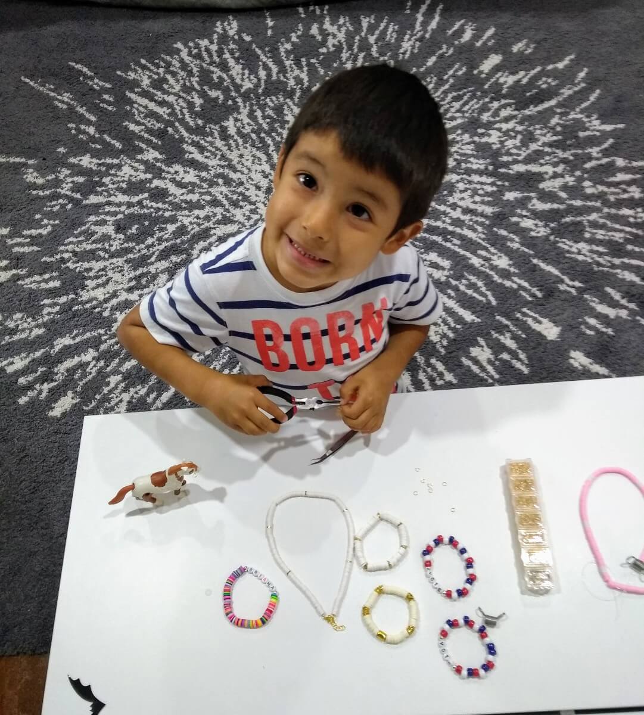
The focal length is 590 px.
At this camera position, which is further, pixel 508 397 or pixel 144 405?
pixel 144 405

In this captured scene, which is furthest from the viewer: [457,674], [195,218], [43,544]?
[195,218]

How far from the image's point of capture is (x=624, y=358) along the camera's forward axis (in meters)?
1.14

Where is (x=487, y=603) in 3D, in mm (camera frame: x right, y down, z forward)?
(156, 233, 558)

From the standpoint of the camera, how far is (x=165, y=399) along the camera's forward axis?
112 centimetres

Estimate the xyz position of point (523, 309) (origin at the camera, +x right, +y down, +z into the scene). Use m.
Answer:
(0.41, -0.10, 1.20)

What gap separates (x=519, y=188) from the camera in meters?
1.35

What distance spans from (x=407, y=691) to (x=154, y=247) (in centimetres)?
105

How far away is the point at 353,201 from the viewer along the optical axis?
50 cm

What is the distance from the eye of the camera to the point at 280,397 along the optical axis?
0.71 metres

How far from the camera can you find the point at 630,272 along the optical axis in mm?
1230

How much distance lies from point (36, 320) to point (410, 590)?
0.99 meters

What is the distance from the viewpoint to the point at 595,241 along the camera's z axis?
50.0 inches

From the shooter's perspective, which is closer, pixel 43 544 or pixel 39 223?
pixel 43 544

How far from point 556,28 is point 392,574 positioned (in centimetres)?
162

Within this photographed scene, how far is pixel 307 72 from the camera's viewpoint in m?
1.55

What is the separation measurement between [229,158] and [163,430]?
0.94 m

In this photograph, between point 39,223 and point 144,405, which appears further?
point 39,223

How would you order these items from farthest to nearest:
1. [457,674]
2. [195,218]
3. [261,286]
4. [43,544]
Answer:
[195,218] > [43,544] > [261,286] > [457,674]

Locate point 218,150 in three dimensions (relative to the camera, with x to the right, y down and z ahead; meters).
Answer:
(-0.25, -0.50, 1.43)

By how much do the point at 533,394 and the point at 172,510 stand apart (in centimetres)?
42

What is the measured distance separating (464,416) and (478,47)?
130cm

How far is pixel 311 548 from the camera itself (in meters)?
0.59
